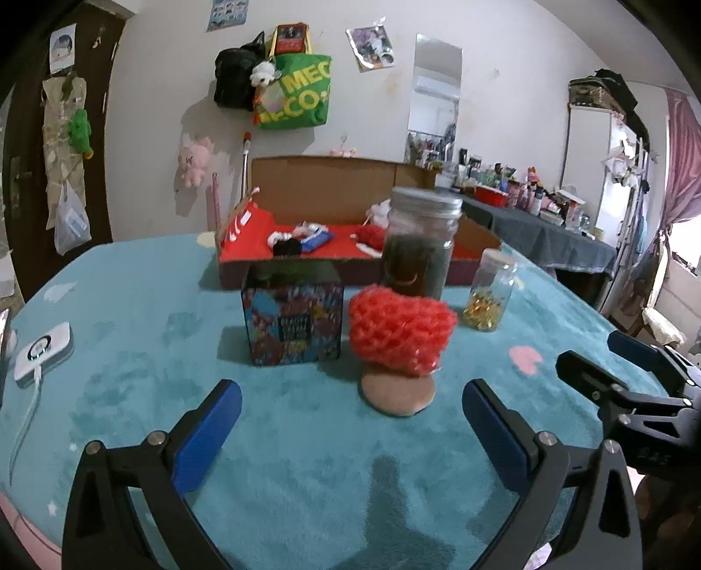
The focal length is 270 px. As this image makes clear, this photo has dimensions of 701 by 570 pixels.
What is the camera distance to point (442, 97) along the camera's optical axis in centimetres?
109.5

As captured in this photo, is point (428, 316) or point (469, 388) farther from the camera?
point (428, 316)

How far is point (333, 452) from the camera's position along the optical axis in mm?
140

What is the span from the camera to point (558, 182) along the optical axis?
1.438m

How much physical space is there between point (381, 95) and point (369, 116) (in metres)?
0.144

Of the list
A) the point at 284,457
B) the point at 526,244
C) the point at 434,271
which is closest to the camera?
the point at 284,457

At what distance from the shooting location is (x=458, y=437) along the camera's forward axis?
0.498 feet

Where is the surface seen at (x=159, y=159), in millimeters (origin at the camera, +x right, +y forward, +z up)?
(-1028, 1010, 774)

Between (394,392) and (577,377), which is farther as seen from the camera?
(394,392)

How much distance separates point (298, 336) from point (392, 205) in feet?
0.394

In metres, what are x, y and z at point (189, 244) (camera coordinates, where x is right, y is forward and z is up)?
(-0.285, 0.404, 0.105)

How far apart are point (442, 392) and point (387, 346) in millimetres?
61

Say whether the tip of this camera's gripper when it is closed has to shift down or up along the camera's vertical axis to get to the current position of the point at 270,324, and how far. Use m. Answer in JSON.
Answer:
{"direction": "up", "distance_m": 0.021}

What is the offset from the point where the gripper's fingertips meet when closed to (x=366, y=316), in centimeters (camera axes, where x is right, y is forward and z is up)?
(1.0, 4.2, 2.7)

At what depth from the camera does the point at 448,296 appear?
31.8 cm

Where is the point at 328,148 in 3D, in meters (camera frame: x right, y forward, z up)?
(-0.112, 1.193, 0.784)

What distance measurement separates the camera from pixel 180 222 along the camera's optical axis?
1.226 metres

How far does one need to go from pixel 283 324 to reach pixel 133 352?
15.1 cm

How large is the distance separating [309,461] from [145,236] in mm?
1679

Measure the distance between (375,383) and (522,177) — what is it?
1.855 metres

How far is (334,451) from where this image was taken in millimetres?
140

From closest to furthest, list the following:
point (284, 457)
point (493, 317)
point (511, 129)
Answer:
point (284, 457) → point (493, 317) → point (511, 129)

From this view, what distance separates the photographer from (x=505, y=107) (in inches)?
44.60

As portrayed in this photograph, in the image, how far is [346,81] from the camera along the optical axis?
1.004m

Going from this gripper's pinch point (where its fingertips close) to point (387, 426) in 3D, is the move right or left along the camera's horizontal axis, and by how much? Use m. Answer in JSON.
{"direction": "right", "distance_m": 0.023}

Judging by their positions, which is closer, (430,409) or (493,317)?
(430,409)

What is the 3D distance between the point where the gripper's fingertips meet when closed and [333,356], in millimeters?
78
